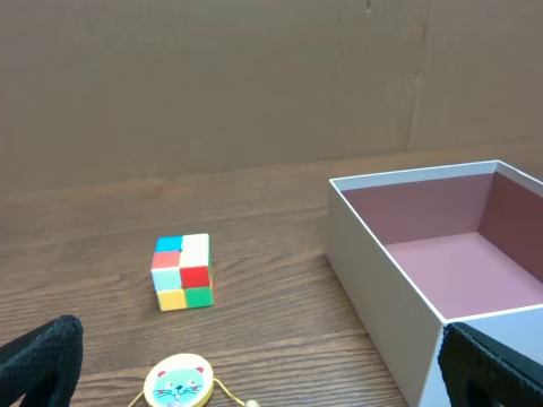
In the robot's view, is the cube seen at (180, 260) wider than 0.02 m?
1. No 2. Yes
2
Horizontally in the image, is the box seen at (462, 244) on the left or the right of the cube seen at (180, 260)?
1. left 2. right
2
